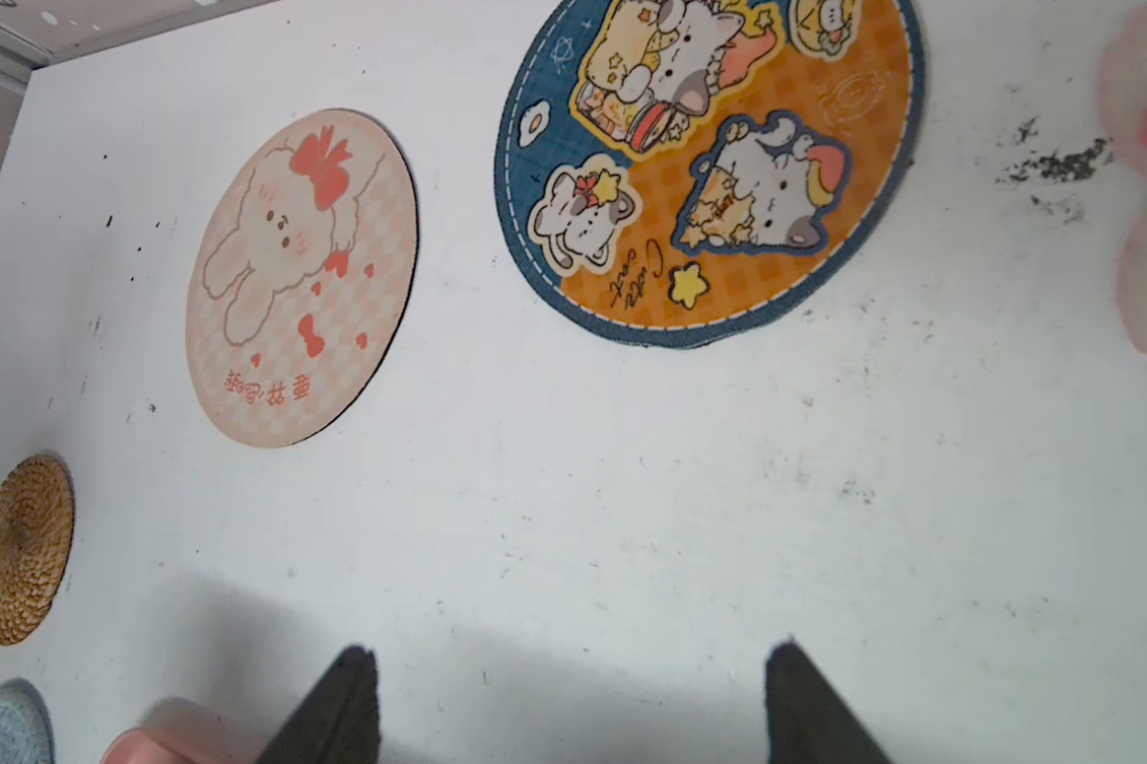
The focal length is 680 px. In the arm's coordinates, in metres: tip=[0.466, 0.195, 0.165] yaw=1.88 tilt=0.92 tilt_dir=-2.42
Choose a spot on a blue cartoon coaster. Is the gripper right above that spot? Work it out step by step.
Blue cartoon coaster: at (718, 91)
Where the gripper would land: (786, 613)
Gap right in the image ≈ -0.008 m
Gap up in the image ≈ 0.182 m
Image right, in the arm's axes = (cos(yaw), sin(yaw)) = (cos(1.88), sin(1.88)) = (-0.304, 0.953)
Image up, in the arm's axes = (-sin(yaw), cos(yaw)) = (-0.953, -0.304)
Move = gap right × image right + gap up × image up = -0.008 × (-0.304, 0.953) + 0.182 × (-0.953, -0.304) = (-0.171, -0.063) m
Target = tip + move = (0.466, 0.195) + (-0.171, -0.063) = (0.295, 0.132) m
Distance to move = √((-0.171)² + (-0.063)²) = 0.182 m
Lined up (within 0.02 m)? 0.182 ≥ 0.02, so no
